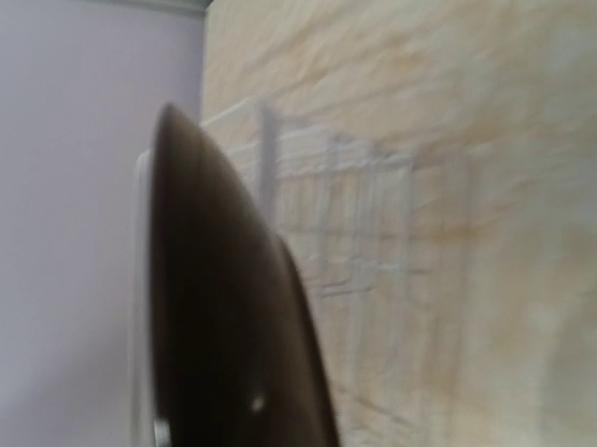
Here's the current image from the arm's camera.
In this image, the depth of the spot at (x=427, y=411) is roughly 30.4 cm.
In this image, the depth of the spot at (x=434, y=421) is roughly 29.7 cm.
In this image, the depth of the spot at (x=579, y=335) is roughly 21.8 cm.
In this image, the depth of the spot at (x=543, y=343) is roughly 23.4 cm.
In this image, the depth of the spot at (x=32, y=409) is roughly 67.4 cm.
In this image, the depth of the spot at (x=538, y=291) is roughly 23.9 cm.
